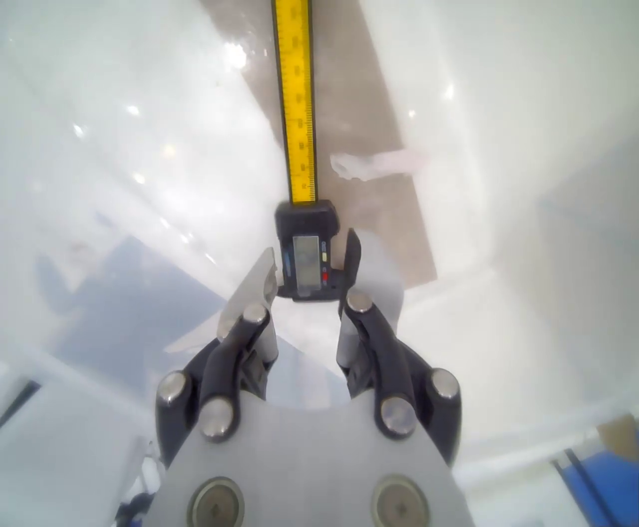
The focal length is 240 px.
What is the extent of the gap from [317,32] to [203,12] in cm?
4.9

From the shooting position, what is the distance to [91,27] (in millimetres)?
95

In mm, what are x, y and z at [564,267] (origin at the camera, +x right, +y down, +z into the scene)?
(185, 8, 167)

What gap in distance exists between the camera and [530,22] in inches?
3.72

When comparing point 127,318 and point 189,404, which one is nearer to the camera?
point 189,404

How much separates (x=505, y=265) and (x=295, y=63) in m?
0.182

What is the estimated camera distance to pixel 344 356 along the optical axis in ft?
0.295

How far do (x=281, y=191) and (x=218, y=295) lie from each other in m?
0.097

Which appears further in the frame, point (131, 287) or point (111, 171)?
point (131, 287)

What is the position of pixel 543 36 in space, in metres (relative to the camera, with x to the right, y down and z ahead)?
(0.106, -0.102, 0.097)

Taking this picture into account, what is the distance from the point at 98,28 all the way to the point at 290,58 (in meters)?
0.090

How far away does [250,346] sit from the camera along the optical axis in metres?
0.077

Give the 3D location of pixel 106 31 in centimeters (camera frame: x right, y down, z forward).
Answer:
(-9.4, -10.2, 9.7)

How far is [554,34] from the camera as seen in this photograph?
0.315ft

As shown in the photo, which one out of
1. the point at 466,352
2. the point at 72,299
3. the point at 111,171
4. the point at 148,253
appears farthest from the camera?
the point at 466,352

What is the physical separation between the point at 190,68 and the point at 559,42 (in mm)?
174

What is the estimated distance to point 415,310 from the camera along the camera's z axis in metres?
0.190

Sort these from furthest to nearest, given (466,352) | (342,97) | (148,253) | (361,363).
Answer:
(466,352) > (148,253) > (342,97) > (361,363)

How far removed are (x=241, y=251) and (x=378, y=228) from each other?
90 mm

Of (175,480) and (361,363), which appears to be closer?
(175,480)

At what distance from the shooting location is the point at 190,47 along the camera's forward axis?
10.2 cm

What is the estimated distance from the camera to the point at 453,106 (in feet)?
0.372

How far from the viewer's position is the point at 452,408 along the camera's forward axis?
0.063 metres
